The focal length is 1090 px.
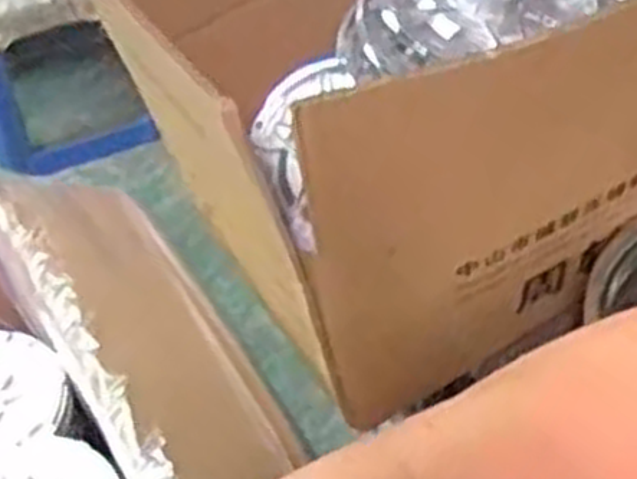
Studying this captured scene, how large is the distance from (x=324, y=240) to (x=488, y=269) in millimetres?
132

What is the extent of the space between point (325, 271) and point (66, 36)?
53.04 inches

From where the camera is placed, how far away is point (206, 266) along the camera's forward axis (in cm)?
171.4

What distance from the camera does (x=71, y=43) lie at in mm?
1897

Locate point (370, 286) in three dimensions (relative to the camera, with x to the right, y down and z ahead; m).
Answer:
(0.034, 0.030, 0.700)

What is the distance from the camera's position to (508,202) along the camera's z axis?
68.1 cm

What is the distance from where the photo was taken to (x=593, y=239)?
2.525 ft

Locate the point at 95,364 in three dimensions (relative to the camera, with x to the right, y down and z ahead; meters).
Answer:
(-0.140, 0.079, 0.719)

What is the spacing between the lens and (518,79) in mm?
600

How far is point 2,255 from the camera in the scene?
826 mm

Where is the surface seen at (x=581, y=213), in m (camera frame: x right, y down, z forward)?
(0.181, -0.018, 0.734)

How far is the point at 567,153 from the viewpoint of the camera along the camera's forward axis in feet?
2.190

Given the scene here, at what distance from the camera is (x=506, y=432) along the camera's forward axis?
0.319 meters

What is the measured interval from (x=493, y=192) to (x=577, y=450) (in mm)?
363

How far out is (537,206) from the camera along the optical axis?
698mm
